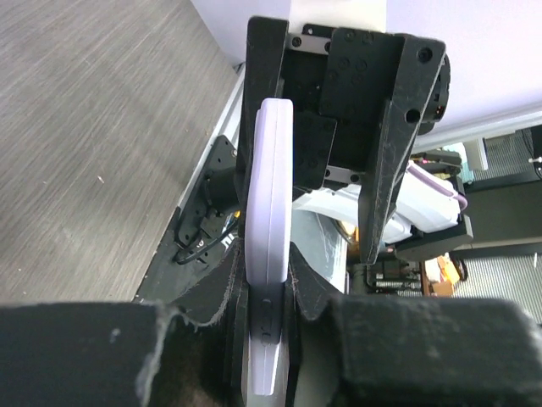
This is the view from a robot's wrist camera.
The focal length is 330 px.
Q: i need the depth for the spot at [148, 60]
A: About 420 millimetres
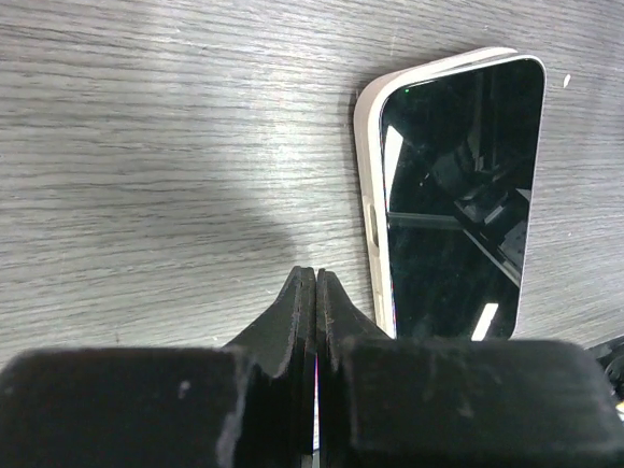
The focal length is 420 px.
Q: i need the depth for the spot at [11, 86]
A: About 102 millimetres
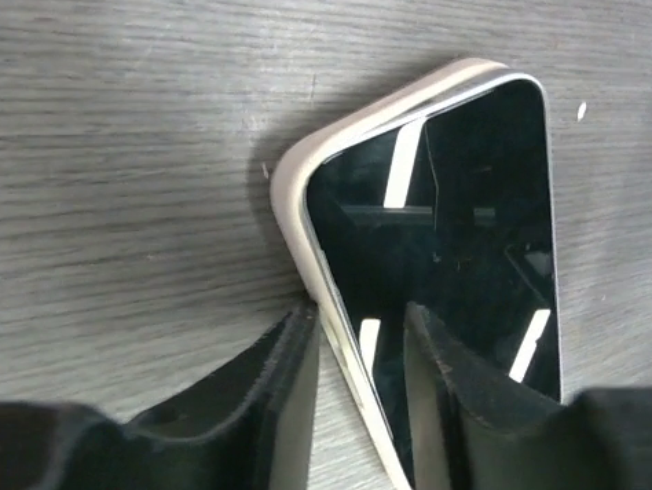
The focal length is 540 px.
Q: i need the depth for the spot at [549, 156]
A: About 144 millimetres
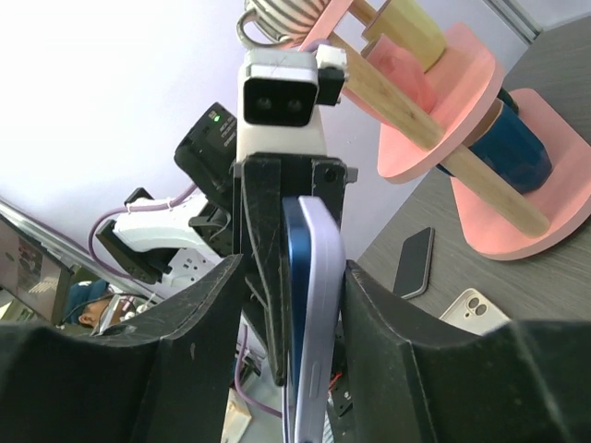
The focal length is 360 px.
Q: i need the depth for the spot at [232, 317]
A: About 108 millimetres
